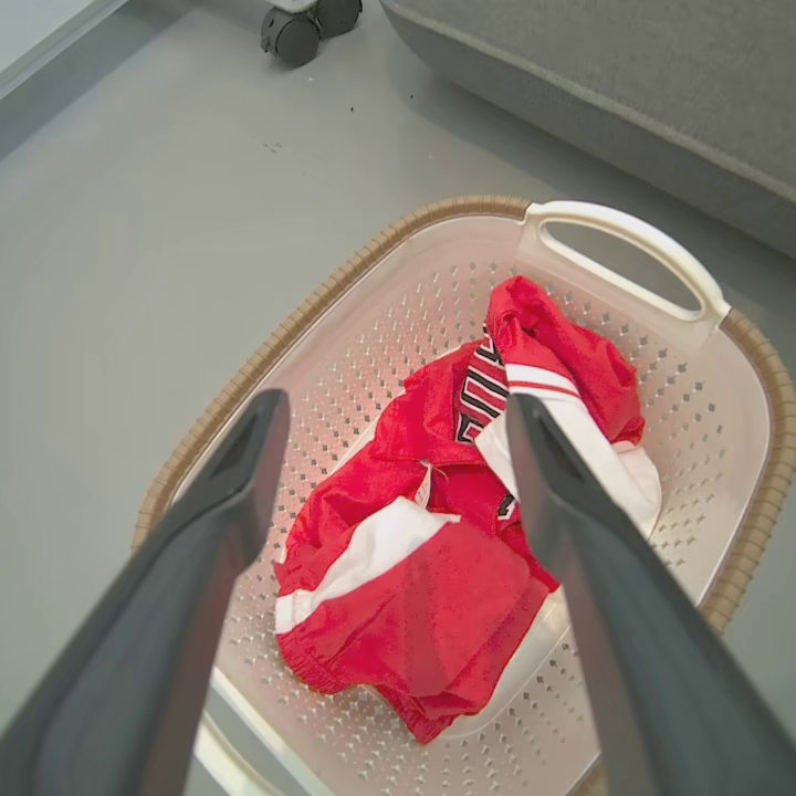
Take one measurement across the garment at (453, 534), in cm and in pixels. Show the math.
Actual size ≈ 25.5 cm
Edges: (311, 686), (620, 356)
Size in the image = √((620 − 311)² + (686 − 356)²) = 452 px
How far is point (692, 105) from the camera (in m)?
0.331
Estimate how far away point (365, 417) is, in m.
0.389
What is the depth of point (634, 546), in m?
0.073
